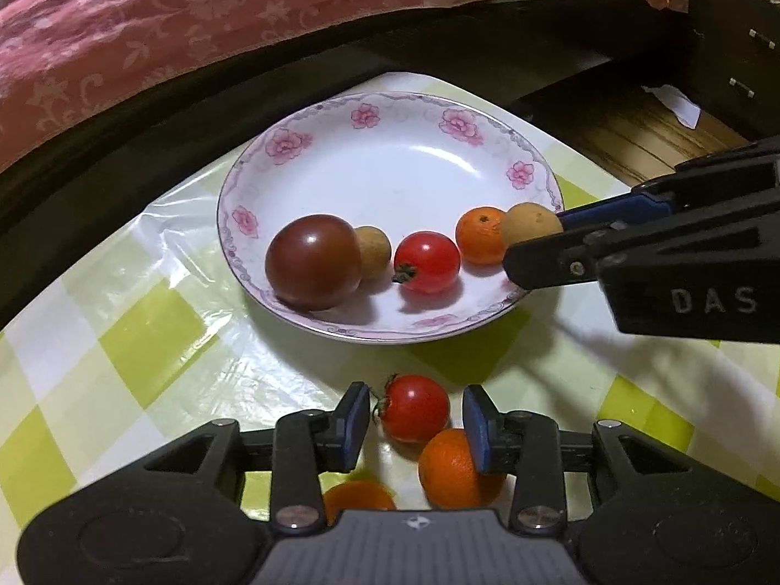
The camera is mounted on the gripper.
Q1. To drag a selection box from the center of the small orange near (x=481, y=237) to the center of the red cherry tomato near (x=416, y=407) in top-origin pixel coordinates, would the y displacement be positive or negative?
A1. Positive

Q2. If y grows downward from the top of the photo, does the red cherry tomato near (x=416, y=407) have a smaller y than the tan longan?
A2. No

